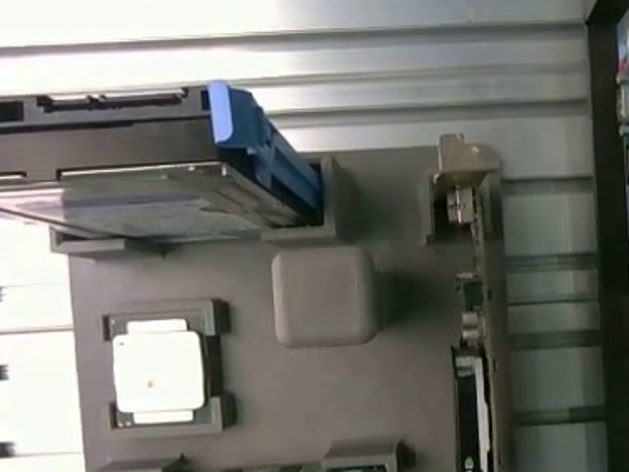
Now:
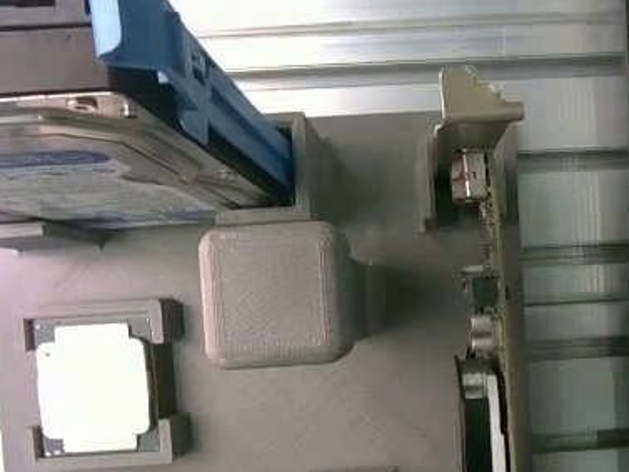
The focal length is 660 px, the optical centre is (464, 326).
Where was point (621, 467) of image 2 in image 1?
[588, 438]
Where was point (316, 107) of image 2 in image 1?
[338, 142]
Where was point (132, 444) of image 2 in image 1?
[189, 417]
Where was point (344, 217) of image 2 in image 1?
[361, 232]
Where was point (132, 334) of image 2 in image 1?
[190, 328]
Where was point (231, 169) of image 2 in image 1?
[281, 202]
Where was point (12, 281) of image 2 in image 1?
[90, 284]
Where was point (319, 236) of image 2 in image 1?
[356, 257]
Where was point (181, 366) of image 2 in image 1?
[227, 354]
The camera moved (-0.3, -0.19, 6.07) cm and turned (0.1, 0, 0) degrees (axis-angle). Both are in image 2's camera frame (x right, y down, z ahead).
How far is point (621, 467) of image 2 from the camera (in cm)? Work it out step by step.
Match in image 1: (588, 438)
Lens distortion: small
Corrected for the turn = (588, 438) rotated by (-0.1, 0, 0) degrees = (588, 439)
Disparity in x = 588 - 621 = -33 px
Pixels from centre = 588 - 464 = 124 px
Depth = (focal length × move right - pixels from centre × move ahead) / disparity = (660 × (-0.3) - 124 × 6.07) / (-33) = (-198 - 752.68) / (-33) = -950.68 / (-33) = 28.8 cm
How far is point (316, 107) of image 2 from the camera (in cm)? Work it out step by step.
Match in image 1: (338, 142)
Lens distortion: small
Corrected for the turn = (338, 142) rotated by (-0.1, 0, 0) degrees = (338, 143)
Disparity in y = 143 - 107 = 36 px
Pixels from centre = 143 - 326 = -183 px
Depth = (focal length × move down - pixels from centre × move ahead) / disparity = (660 × (-0.19) - (-183) × 6.07) / 36 = (-125.4 - (-1110.81)) / 36 = 985.41 / 36 = 27.4 cm
